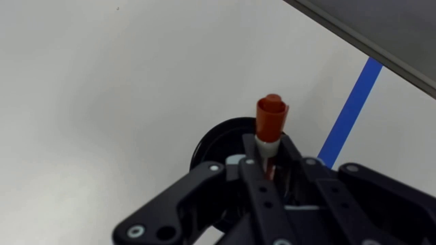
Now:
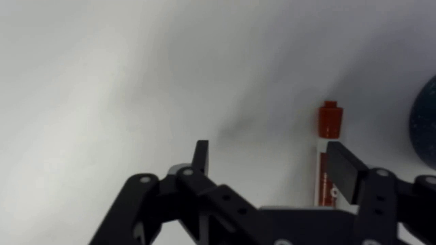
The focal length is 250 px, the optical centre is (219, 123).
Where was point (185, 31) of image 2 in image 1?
[39, 120]
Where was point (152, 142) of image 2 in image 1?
[7, 197]
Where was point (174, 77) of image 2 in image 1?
[29, 150]
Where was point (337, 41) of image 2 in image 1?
[141, 123]
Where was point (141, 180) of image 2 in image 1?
on the gripper
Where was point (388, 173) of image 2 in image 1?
on the gripper
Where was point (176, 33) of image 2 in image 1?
[33, 122]
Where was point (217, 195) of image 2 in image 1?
on the gripper
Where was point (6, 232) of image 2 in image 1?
out of view
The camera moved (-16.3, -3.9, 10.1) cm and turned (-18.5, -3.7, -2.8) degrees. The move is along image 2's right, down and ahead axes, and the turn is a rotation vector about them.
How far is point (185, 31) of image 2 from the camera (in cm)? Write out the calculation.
In image 1: (39, 120)
Lens distortion: small
Without the rotation = (39, 120) rotated by (18.5, 3.7, 2.8) degrees = (55, 29)
Disparity in x = 55 - 185 = -130 px
Pixels from centre = 55 - 219 = -164 px
Depth = (focal length * move right - pixels from centre * move ahead) / disparity = (250 * (-16.3) - (-164) * 10.1) / (-130) = (-4075 - (-1656.4)) / (-130) = -2418.6 / (-130) = 18.6 cm
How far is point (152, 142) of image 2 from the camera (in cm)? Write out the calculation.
In image 1: (7, 197)
Lens distortion: small
Without the rotation = (7, 197) rotated by (18.5, 3.7, 2.8) degrees = (39, 104)
Disparity in x = 39 - 152 = -113 px
Pixels from centre = 39 - 219 = -180 px
Depth = (focal length * move right - pixels from centre * move ahead) / disparity = (250 * (-16.3) - (-180) * 10.1) / (-113) = (-4075 - (-1818)) / (-113) = -2257 / (-113) = 20.0 cm
